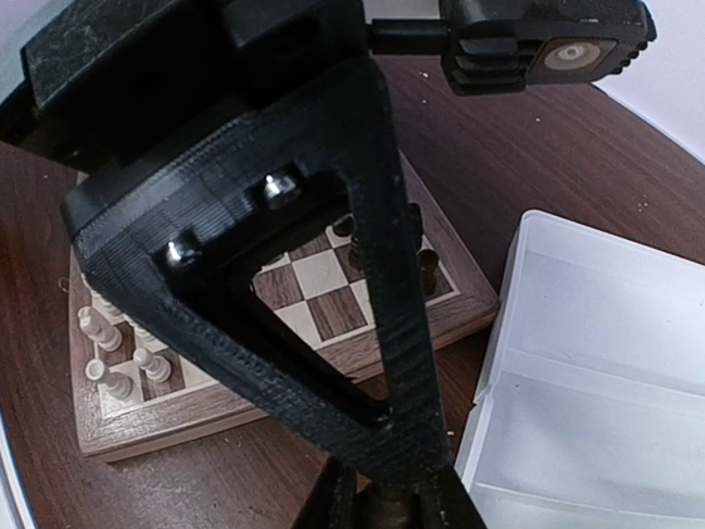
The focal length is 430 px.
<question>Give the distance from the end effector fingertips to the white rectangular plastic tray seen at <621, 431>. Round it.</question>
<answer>22 centimetres</answer>
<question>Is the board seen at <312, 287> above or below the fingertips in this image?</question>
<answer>Above</answer>
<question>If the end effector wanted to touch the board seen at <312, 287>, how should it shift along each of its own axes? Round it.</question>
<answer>Left by 5 centimetres, down by 4 centimetres, forward by 17 centimetres</answer>
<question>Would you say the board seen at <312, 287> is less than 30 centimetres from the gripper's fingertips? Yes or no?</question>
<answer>Yes</answer>
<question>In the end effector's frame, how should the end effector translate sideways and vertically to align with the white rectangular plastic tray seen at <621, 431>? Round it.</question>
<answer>Right by 16 centimetres, down by 12 centimetres</answer>
